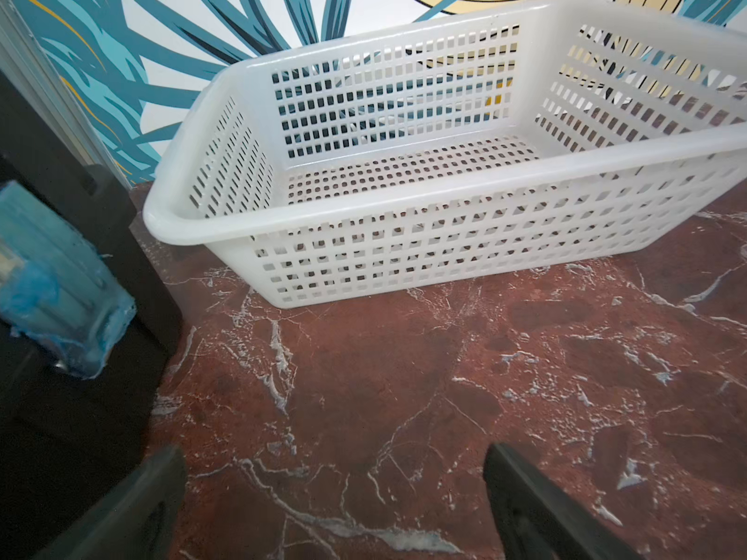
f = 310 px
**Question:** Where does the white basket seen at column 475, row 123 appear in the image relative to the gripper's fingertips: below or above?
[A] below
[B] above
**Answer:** B

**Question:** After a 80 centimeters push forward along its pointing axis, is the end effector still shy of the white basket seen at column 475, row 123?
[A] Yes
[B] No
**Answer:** B

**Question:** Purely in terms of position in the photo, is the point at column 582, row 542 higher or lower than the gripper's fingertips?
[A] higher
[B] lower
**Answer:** B

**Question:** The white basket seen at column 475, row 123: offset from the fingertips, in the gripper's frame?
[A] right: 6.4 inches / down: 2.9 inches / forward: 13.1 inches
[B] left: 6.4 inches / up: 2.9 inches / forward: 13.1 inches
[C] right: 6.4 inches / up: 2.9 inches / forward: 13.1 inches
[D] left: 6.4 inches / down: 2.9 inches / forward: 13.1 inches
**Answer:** C

